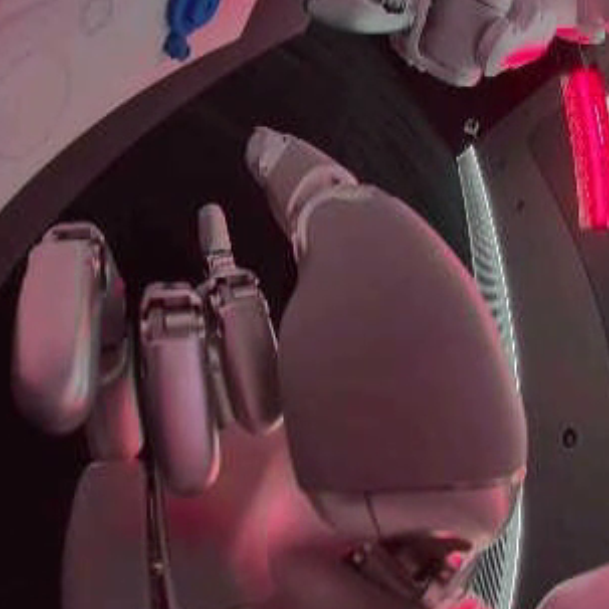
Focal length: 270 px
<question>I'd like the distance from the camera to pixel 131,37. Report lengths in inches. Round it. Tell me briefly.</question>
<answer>Depth: 5 in.</answer>
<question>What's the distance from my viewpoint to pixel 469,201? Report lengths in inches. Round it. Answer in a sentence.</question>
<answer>Pixel 469,201 sits about 81 in away.</answer>
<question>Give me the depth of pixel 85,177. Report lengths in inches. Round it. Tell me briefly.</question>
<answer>Depth: 8 in.</answer>
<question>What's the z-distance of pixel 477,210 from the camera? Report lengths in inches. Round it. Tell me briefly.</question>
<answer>About 76 in.</answer>
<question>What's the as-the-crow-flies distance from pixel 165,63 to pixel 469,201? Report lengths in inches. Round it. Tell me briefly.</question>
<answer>Best guess: 98 in.</answer>
